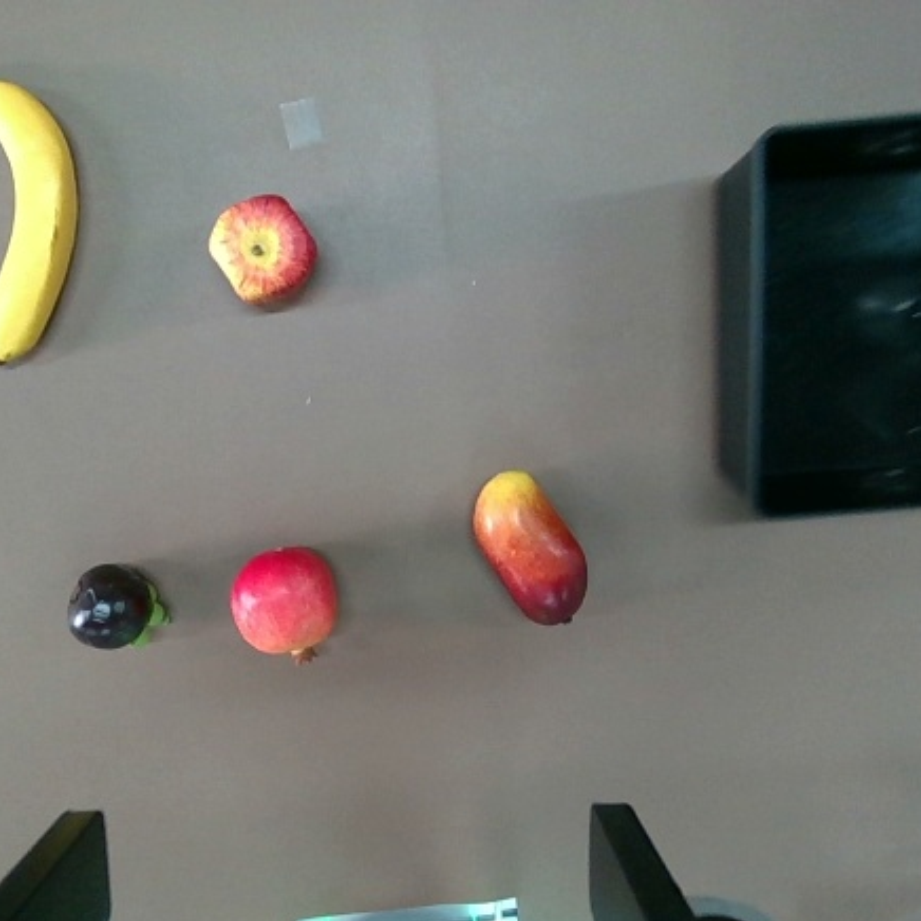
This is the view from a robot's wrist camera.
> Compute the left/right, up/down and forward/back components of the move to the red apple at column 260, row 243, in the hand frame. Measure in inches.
3.3 in left, 8.0 in up, 14.9 in forward
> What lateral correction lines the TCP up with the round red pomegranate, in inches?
3.0 in left
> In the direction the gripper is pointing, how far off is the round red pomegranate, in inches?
approximately 16.0 in
